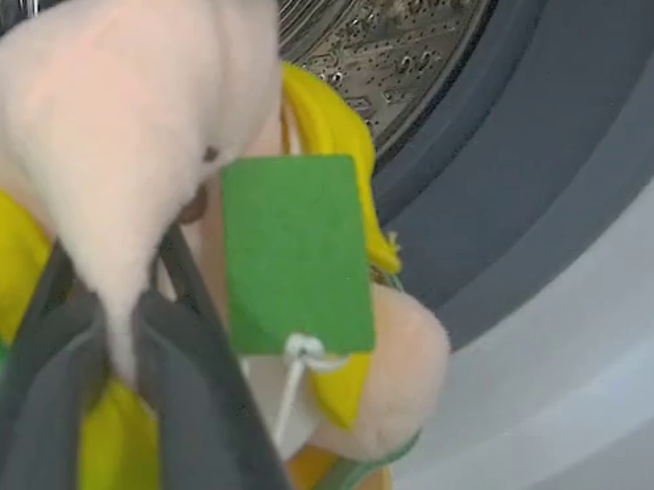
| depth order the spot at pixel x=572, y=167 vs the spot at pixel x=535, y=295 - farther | The spot at pixel x=535, y=295 |
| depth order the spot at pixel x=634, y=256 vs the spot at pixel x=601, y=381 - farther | The spot at pixel x=601, y=381 |
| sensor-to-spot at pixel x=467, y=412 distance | 11.4 inches |
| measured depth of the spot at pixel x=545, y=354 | 10.9 inches |
